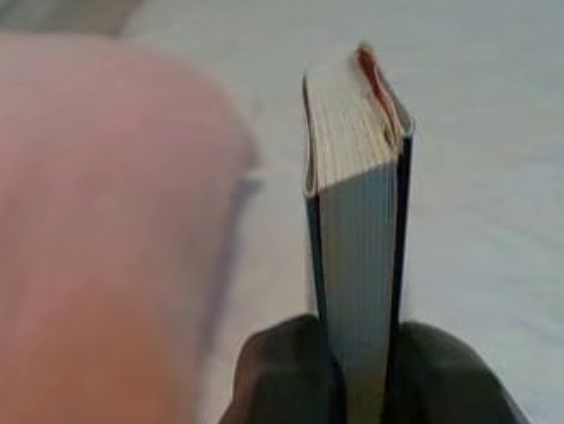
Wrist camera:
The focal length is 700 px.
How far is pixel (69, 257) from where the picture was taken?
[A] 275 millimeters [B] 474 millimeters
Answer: A
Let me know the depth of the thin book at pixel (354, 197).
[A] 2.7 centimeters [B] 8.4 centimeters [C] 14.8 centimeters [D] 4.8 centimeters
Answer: B
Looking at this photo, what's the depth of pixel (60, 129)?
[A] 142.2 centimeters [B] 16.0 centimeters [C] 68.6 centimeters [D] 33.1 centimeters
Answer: D
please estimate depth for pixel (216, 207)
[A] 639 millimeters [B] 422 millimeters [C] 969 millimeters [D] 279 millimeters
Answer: B
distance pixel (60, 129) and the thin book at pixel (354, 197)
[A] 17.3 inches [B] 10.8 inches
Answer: B
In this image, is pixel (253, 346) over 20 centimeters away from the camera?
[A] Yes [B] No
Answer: B
